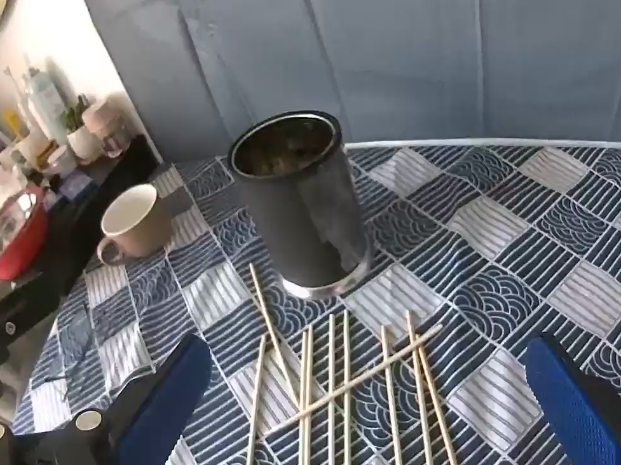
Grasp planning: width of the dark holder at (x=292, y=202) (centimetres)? 9.8 cm.
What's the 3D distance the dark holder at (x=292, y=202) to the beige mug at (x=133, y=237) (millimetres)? 290 mm.
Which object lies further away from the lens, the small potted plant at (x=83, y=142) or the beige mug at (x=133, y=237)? The small potted plant.
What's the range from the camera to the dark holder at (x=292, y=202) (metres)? 0.327 m.
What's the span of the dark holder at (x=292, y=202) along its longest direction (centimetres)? 19.6 cm.
